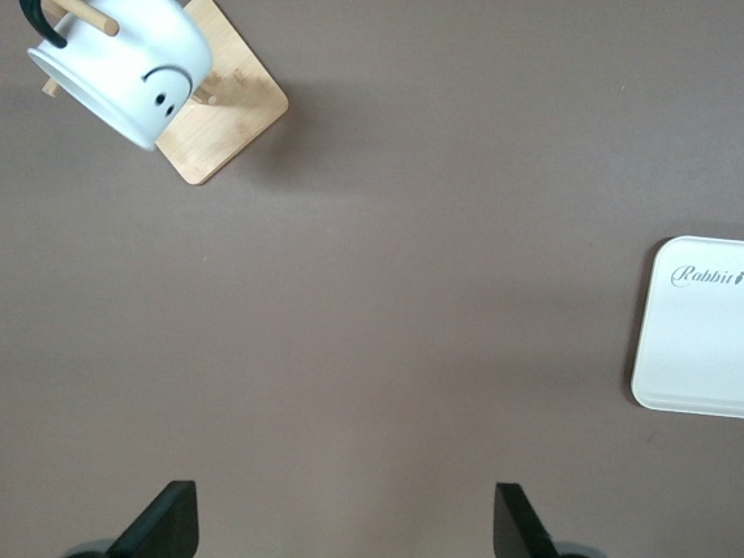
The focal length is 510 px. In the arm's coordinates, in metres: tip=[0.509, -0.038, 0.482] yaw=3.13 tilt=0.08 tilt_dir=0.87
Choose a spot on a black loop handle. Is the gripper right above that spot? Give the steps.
Black loop handle: pixel (51, 33)
Where the gripper would land: (388, 310)
Offset right in the picture ~ -0.195 m
Offset up in the picture ~ 0.219 m
Picture right, in the arm's axes = (cos(yaw), sin(yaw)) = (cos(3.13), sin(3.13)) = (-1.000, 0.012)
Picture up, in the arm's axes = (-sin(yaw), cos(yaw)) = (-0.012, -1.000)
Move = offset right * picture right + offset up * picture up = -0.195 * (-1.000, 0.012) + 0.219 * (-0.012, -1.000) = (0.192, -0.221) m
Target = tip + move = (0.509, -0.038) + (0.192, -0.221) = (0.701, -0.259) m
Distance to move = sqrt(0.192**2 + (-0.221)**2) = 0.293 m
Lined up (within 0.02 m)? 0.293 >= 0.02, so no
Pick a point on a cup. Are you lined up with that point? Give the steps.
Cup: pixel (134, 77)
Where the gripper would land: (388, 310)
Offset right in the picture ~ -0.154 m
Offset up in the picture ~ 0.197 m
Picture right, in the arm's axes = (cos(yaw), sin(yaw)) = (cos(3.13), sin(3.13)) = (-1.000, 0.012)
Picture up, in the arm's axes = (-sin(yaw), cos(yaw)) = (-0.012, -1.000)
Move = offset right * picture right + offset up * picture up = -0.154 * (-1.000, 0.012) + 0.197 * (-0.012, -1.000) = (0.152, -0.199) m
Target = tip + move = (0.509, -0.038) + (0.152, -0.199) = (0.661, -0.237) m
Distance to move = sqrt(0.152**2 + (-0.199)**2) = 0.250 m
Lined up (within 0.02 m)? 0.250 >= 0.02, so no
